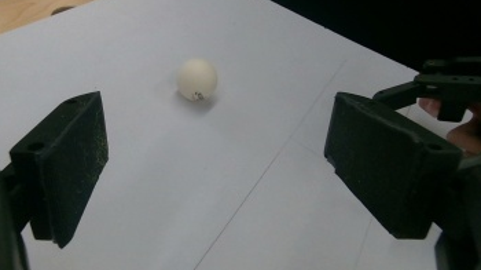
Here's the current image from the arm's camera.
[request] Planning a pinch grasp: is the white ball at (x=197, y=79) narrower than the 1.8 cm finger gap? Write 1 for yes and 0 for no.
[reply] 0
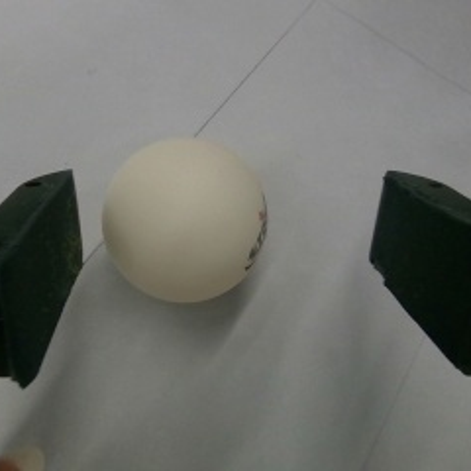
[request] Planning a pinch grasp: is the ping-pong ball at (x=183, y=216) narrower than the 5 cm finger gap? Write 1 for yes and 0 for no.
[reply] 1
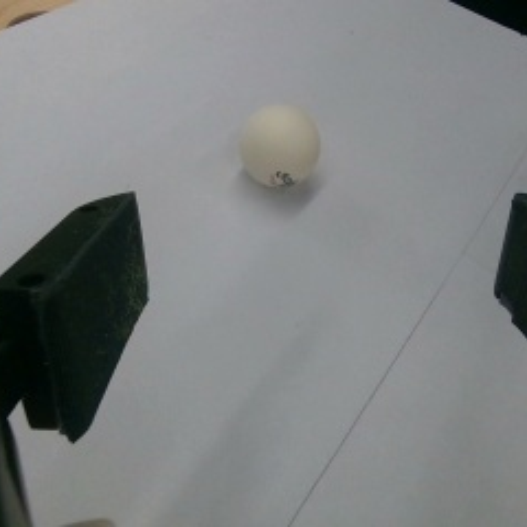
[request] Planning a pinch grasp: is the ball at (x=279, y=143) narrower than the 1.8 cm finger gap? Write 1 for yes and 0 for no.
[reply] 0
